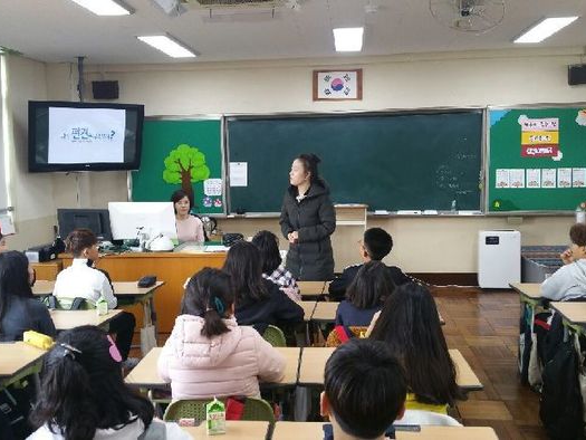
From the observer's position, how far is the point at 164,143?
773 cm

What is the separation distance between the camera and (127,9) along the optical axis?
4.81 m

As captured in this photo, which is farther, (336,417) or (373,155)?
(373,155)

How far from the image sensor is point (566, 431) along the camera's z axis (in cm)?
357

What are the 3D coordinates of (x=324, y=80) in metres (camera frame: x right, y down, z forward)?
(0.37, -1.65, 7.61)

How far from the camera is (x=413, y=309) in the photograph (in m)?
2.19

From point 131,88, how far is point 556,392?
595 centimetres

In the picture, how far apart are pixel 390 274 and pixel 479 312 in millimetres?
3901

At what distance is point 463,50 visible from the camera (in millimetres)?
7427

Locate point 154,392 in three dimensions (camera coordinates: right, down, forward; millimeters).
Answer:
(-613, 764, 2802)

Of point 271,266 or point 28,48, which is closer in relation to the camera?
point 271,266

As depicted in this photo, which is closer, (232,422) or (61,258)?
(232,422)

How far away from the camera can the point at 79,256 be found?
4.32 m

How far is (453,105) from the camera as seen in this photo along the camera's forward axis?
7518 millimetres

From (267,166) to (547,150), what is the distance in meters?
3.23

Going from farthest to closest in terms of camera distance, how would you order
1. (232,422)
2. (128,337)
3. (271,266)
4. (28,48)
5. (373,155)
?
(373,155) > (28,48) > (128,337) > (271,266) > (232,422)

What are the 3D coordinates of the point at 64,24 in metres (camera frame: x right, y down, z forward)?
(-1.93, -1.65, 5.31)

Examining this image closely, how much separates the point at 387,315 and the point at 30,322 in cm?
200

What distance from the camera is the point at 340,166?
7.68 metres

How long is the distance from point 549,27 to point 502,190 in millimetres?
2063

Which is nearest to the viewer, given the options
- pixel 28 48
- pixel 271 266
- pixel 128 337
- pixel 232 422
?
pixel 232 422

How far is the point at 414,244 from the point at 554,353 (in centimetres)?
379

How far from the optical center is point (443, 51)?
745 cm
